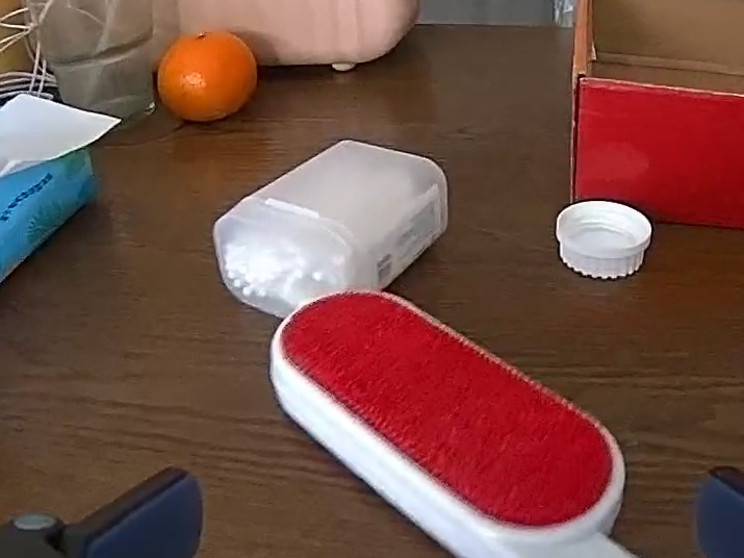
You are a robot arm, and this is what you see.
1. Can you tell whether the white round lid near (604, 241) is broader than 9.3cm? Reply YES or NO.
NO.
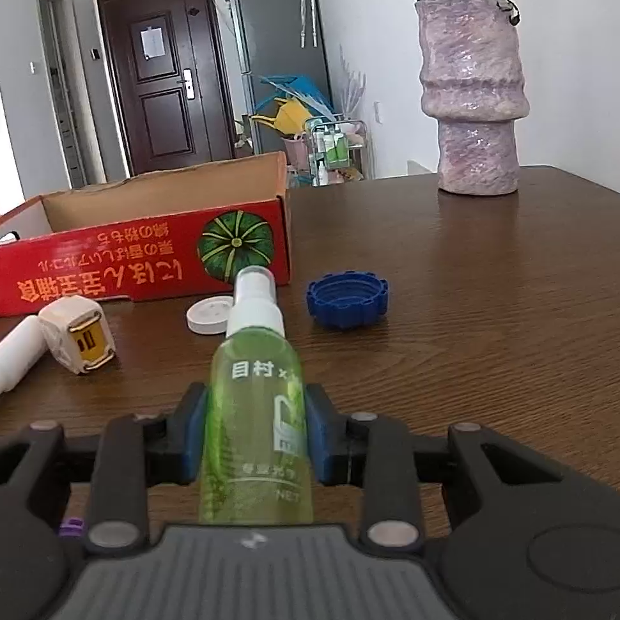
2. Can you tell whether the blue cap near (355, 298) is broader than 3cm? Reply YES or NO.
YES.
